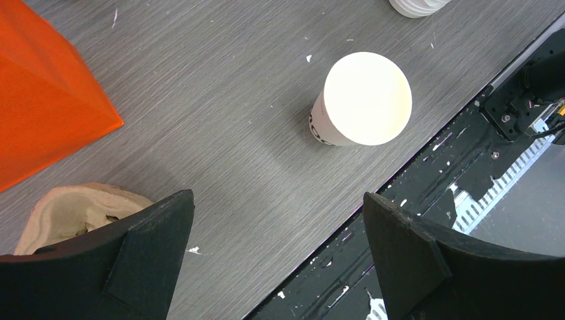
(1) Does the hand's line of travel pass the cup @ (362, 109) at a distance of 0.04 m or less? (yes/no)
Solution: no
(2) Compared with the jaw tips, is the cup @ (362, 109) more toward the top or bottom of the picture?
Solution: top
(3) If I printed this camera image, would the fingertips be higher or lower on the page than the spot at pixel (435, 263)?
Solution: higher
